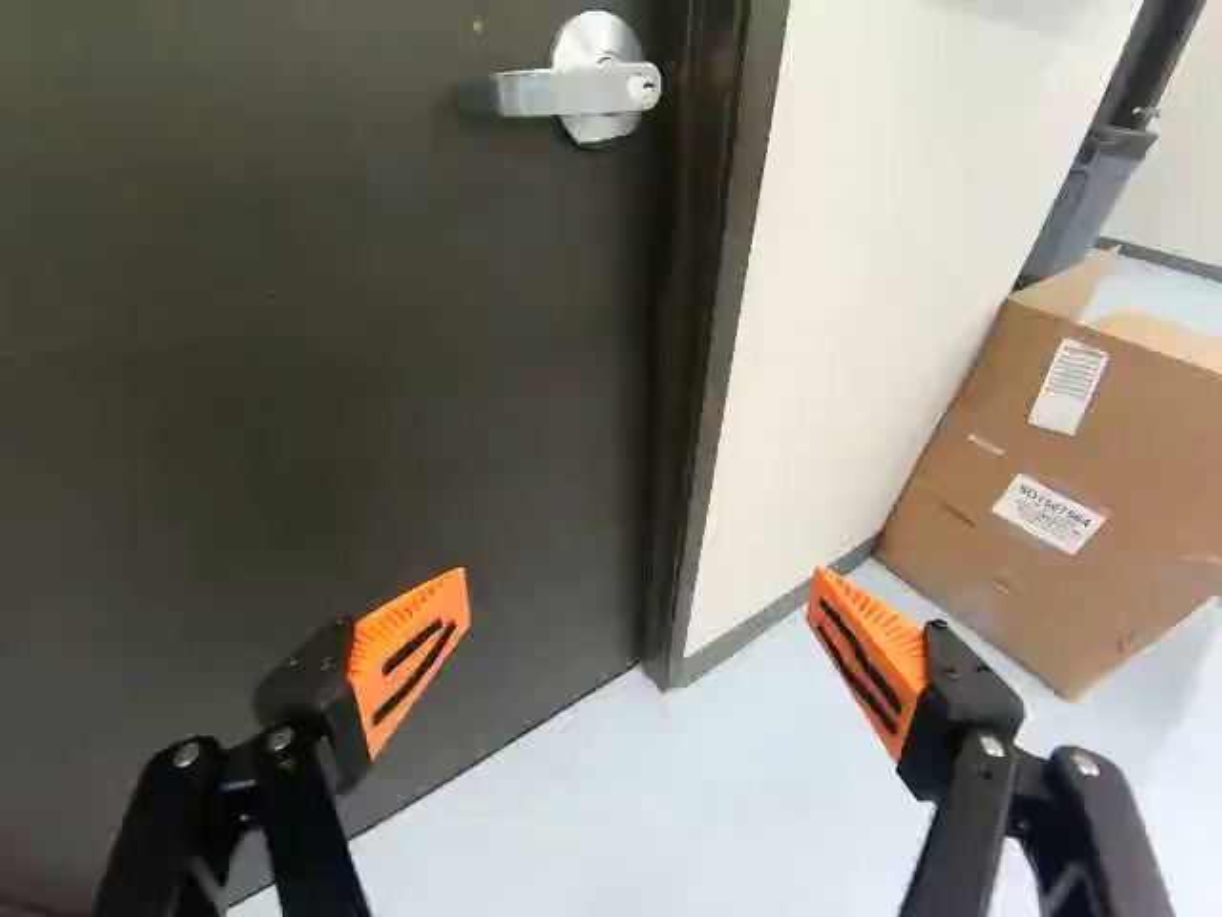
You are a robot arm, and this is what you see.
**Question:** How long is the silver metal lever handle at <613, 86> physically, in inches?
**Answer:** 5.6 inches

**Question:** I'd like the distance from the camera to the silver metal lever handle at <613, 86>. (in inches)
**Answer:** 12.2 inches

